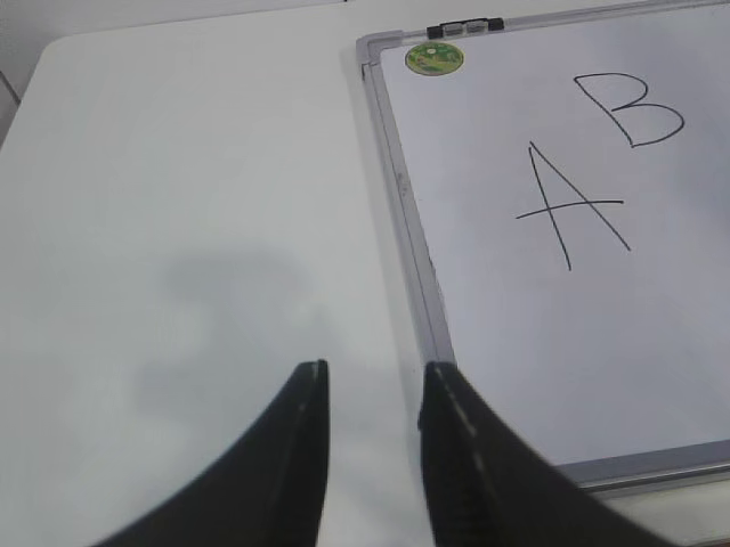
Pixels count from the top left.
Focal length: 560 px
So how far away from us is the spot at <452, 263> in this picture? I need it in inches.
17.1in.
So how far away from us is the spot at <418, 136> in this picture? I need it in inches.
20.8in.
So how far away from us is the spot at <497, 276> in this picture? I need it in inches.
16.7in.
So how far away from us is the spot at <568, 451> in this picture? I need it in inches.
13.4in.
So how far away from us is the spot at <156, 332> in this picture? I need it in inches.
16.2in.
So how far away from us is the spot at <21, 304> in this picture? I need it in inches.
17.1in.
